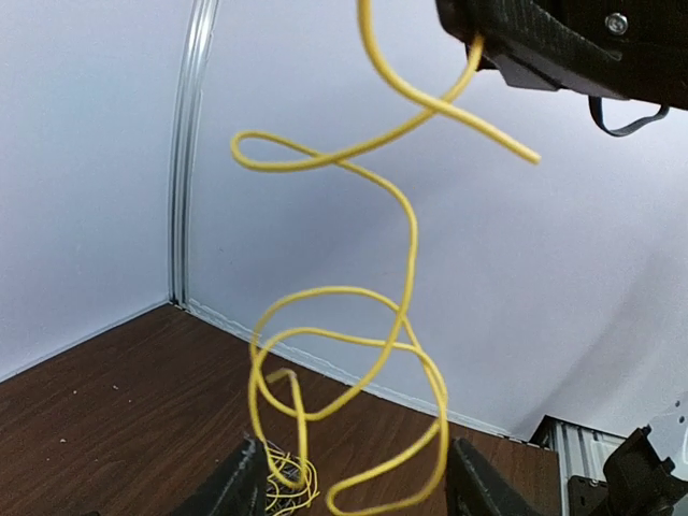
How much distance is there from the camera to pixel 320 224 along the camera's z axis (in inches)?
20.76

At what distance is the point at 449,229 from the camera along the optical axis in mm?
456

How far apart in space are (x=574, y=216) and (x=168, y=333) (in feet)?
2.040

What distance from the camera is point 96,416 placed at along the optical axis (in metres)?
0.339

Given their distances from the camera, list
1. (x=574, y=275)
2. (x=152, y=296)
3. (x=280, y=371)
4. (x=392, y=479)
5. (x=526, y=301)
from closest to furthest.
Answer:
(x=392, y=479) → (x=574, y=275) → (x=526, y=301) → (x=280, y=371) → (x=152, y=296)

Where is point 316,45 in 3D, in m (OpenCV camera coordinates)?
(-0.053, -0.322, 0.456)

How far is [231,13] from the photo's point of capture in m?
0.491

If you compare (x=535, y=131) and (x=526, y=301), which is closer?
(x=535, y=131)

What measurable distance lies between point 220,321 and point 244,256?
0.133 meters

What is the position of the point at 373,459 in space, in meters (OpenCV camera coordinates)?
(0.024, 0.222, 0.383)

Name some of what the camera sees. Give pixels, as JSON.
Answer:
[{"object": "hanging cable", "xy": [411, 268]}]

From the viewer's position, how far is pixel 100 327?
1.666 feet

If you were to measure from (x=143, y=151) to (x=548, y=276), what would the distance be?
0.645 meters

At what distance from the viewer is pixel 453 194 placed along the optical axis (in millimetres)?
442

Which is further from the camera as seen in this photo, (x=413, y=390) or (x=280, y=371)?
(x=413, y=390)

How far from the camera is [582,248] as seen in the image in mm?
394

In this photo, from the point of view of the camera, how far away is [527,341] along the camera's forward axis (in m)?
0.454

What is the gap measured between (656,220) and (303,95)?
512mm
